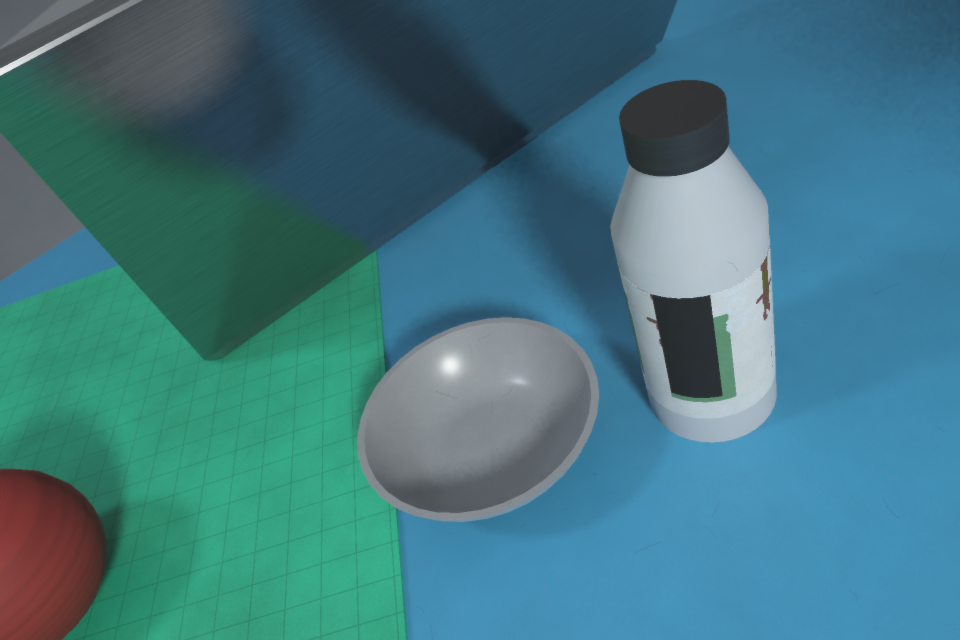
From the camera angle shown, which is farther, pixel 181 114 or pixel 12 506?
pixel 12 506

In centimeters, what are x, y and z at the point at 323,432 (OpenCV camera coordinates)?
(-7.2, 5.2, 34.6)

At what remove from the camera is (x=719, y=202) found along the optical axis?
0.218m

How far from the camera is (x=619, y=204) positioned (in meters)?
0.239

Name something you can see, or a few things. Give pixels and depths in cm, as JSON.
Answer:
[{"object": "bottle", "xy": [695, 264], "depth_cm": 22.4}, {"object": "laptop", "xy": [291, 129], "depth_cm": 30.3}]

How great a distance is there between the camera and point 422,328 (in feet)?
1.247

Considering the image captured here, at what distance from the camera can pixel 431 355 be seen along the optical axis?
33.1cm

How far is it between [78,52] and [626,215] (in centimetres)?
16.7

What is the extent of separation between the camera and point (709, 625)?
0.238m

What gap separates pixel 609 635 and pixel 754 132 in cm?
28.8

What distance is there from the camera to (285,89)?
0.929 feet

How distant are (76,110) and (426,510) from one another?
172 millimetres

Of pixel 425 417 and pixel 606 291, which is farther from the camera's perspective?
pixel 606 291

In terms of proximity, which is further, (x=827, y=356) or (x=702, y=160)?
(x=827, y=356)

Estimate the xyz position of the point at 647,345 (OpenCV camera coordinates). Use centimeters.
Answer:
(5.9, 0.9, 26.3)

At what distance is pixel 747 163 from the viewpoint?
1.298 ft

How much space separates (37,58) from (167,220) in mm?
94

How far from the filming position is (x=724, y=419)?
27.4 centimetres
